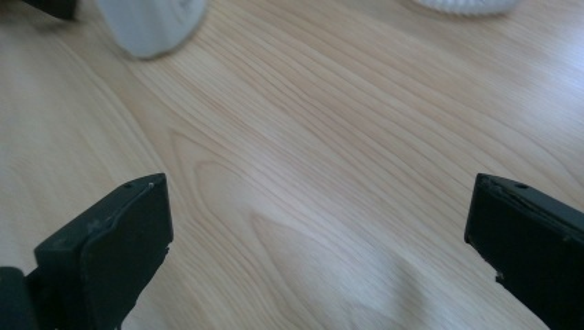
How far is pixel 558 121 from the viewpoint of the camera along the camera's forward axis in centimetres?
16.5

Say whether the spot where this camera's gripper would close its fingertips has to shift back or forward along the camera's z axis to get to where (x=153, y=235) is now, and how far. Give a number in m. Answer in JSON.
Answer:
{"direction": "back", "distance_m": 0.039}

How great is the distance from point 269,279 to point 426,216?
7.6cm

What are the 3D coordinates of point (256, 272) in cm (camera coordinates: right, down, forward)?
(-1.5, 4.6, 12.7)

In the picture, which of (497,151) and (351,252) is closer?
(351,252)

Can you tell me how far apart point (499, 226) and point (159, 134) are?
16.4cm

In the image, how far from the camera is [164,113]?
0.180 meters

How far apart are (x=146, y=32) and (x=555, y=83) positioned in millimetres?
257

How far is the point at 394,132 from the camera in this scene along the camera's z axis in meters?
0.165

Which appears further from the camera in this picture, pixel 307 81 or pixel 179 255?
pixel 307 81

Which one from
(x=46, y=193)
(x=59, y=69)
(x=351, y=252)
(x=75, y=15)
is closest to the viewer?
(x=351, y=252)

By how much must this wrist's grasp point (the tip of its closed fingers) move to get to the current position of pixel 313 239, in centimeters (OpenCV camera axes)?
(0.1, 2.7, 2.1)

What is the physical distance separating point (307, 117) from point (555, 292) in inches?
5.20

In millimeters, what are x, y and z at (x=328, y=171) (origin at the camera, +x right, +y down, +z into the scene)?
(19, 3, 153)

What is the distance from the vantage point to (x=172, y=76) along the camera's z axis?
199mm

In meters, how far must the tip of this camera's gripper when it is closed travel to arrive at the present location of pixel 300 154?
0.048

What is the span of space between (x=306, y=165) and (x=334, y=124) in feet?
0.105

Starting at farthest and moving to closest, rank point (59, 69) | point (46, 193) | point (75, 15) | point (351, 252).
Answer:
point (75, 15)
point (59, 69)
point (46, 193)
point (351, 252)

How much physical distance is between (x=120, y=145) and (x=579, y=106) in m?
0.261

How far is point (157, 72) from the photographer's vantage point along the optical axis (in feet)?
0.663

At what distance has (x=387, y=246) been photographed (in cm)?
13.1

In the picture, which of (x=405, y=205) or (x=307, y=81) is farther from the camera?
(x=307, y=81)

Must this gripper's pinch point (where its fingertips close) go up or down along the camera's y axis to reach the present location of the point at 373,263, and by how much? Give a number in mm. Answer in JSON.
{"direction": "down", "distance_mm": 35}

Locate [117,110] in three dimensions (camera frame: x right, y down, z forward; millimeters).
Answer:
(-107, -33, 183)

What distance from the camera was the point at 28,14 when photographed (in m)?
0.249

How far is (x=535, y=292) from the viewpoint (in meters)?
0.065

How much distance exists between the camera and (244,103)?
7.14 inches
